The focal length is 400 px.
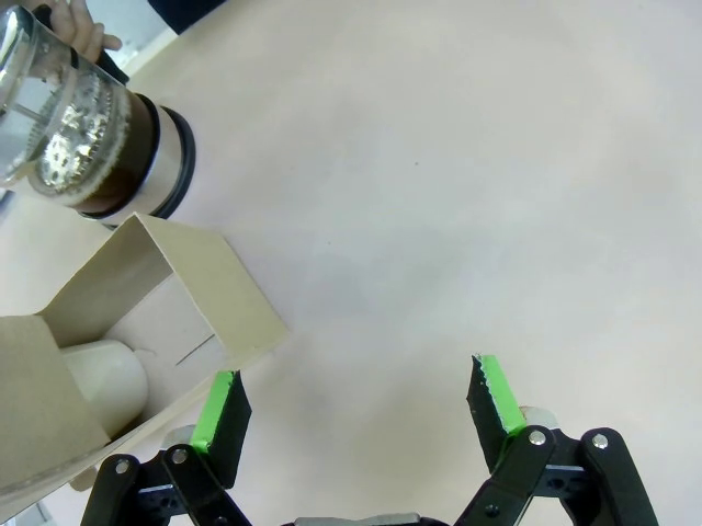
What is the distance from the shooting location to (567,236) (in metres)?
0.225

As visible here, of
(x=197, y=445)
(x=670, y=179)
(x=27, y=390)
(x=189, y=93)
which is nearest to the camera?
(x=197, y=445)

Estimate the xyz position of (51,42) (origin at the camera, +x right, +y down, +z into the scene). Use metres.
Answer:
(-0.155, -0.117, 0.138)

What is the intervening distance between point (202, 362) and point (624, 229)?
0.982 feet

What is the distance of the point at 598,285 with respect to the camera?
0.220m

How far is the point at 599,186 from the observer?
0.223 metres

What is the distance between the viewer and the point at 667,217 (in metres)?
0.213

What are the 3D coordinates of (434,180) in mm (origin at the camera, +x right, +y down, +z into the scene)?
(53, -55, 241)

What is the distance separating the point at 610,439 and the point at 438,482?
0.569ft

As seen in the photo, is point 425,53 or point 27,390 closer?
point 27,390

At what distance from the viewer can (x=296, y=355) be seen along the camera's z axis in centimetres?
24.7

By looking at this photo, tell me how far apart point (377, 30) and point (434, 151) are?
106mm

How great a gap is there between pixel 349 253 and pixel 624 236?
18.4cm

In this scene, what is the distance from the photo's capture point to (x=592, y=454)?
7.8cm

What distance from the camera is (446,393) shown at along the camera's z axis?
231 mm

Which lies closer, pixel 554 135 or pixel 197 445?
pixel 197 445

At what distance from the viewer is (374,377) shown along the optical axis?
0.238 metres
